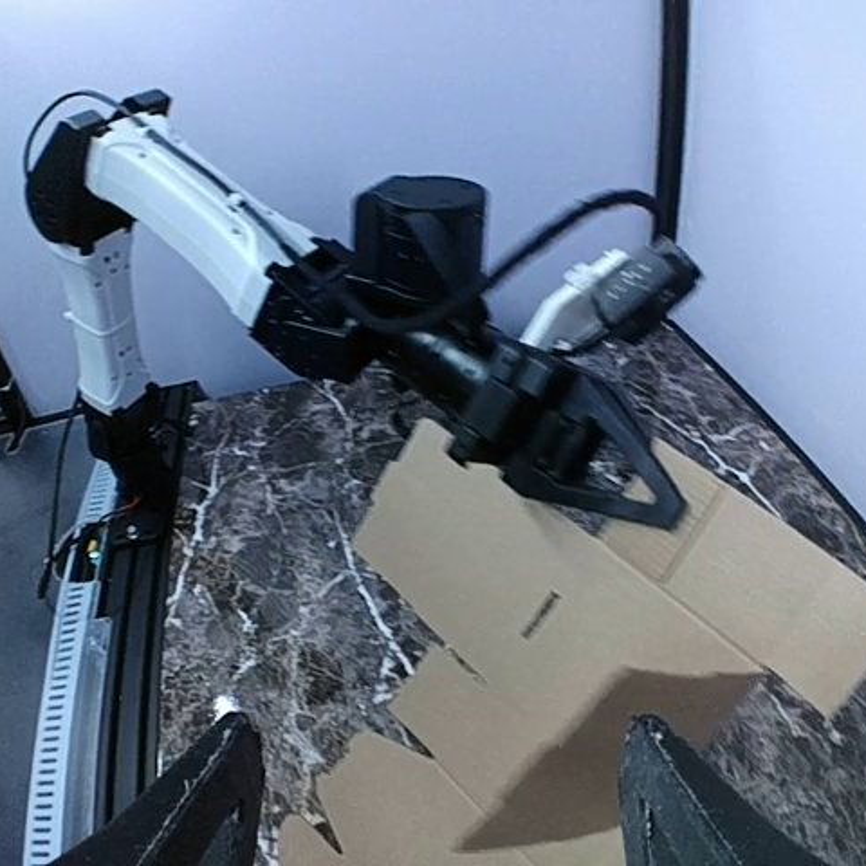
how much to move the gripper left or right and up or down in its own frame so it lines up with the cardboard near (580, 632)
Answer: To line the gripper up with the cardboard near (580, 632) in its own frame, it should move 6.7 centimetres right and 12.3 centimetres down.
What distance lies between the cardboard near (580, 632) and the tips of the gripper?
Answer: Measured at the fingertips, my distance to the cardboard near (580, 632) is 20.9 centimetres.
